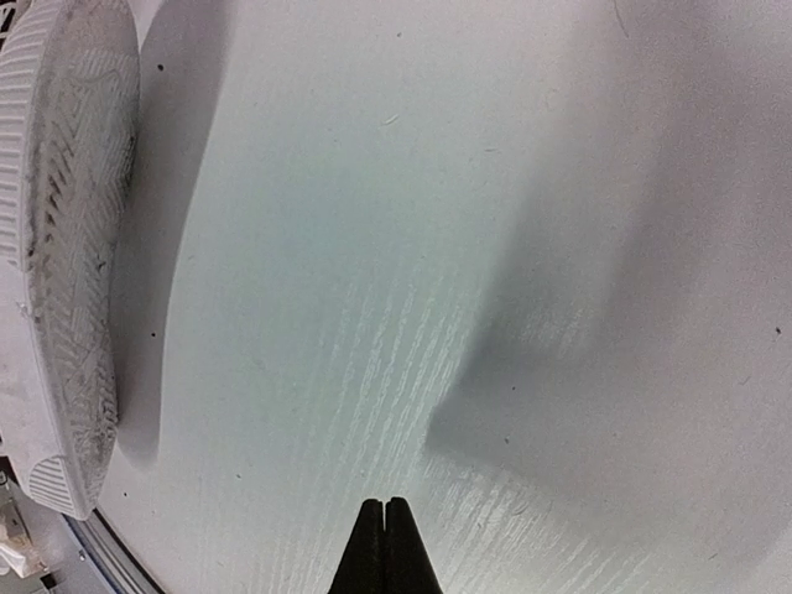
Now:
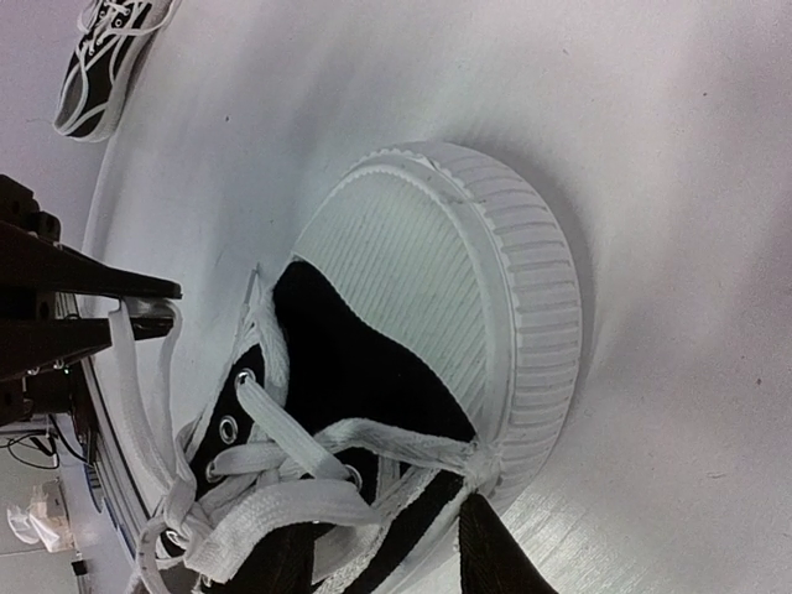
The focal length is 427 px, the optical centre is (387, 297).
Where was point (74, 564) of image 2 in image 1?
[43, 579]
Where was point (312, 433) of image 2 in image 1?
moved
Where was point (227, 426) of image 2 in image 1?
moved
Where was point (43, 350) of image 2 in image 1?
moved
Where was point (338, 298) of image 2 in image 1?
moved
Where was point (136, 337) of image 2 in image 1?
moved
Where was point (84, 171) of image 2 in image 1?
out of view
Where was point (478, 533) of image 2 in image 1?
on the gripper
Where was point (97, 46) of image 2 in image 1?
out of view
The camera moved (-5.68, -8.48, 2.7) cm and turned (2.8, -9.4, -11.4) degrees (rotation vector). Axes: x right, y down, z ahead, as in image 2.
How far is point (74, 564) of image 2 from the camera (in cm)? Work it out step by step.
Match in image 1: (43, 579)
Lens distortion: too large to triangulate
Depth by eye ≈ 55.0 cm
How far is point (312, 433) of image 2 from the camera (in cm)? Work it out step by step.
Match in image 1: it moved, so can't triangulate
Depth by eye ≈ 10.6 cm
